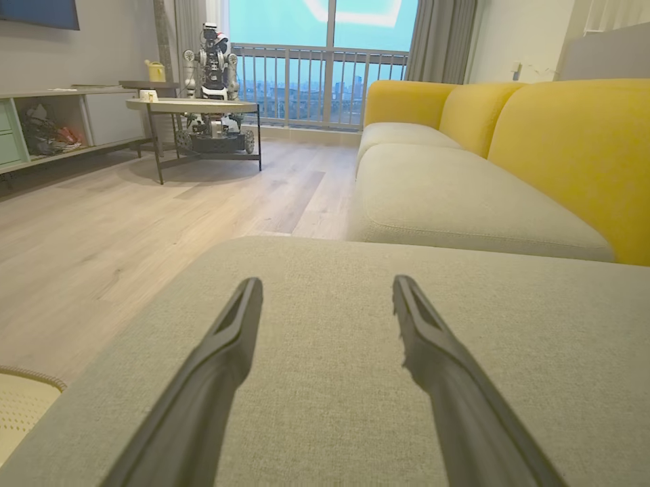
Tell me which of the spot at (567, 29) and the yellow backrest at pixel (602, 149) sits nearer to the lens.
The yellow backrest at pixel (602, 149)
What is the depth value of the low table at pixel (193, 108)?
Approx. 182.0 cm
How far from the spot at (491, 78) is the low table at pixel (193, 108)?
Approx. 195.7 cm
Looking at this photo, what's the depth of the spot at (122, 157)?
Approx. 245.1 cm
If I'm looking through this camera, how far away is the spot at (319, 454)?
Approx. 22.7 cm
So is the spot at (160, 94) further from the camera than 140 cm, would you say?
Yep
